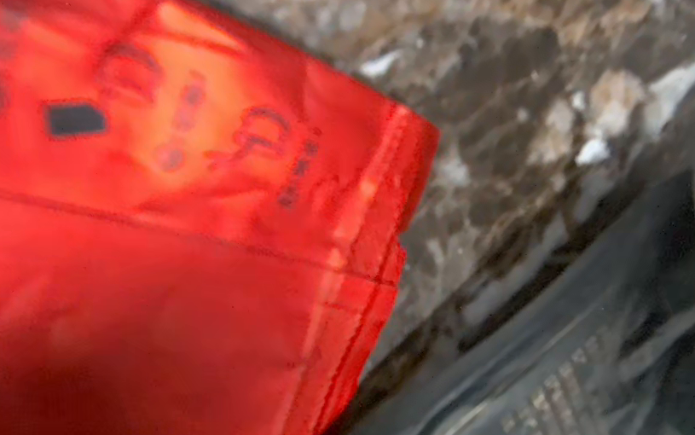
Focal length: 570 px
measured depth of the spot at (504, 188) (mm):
87
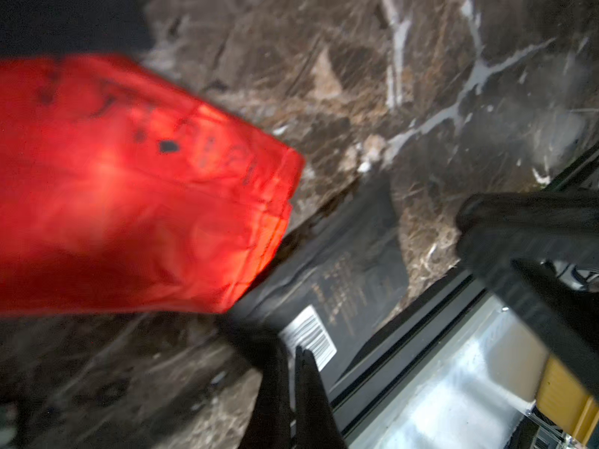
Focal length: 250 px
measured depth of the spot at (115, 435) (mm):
79
